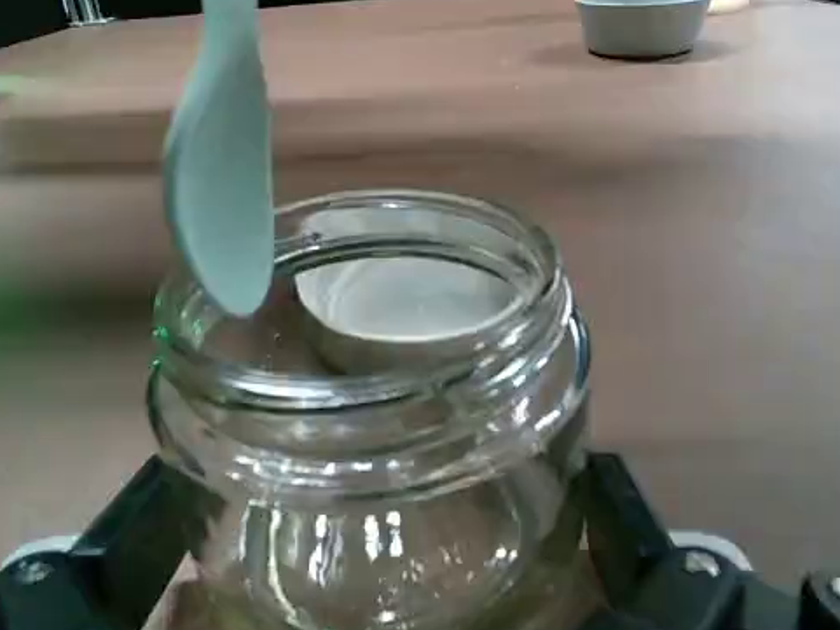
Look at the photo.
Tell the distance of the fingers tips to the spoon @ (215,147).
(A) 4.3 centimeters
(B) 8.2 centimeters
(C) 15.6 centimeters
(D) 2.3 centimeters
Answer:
B
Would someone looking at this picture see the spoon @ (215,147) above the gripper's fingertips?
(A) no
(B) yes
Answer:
B
